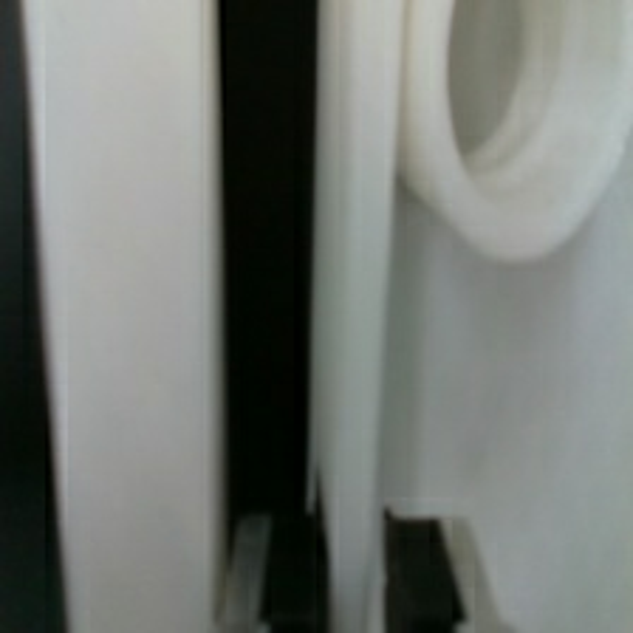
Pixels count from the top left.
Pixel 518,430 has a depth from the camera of 9 cm.
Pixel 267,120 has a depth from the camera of 7 cm.
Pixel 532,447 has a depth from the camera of 10 cm.
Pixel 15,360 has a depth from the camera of 8 cm.
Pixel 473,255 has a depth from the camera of 8 cm.
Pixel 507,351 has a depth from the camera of 10 cm.
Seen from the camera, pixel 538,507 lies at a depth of 10 cm.
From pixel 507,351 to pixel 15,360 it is 10 cm.
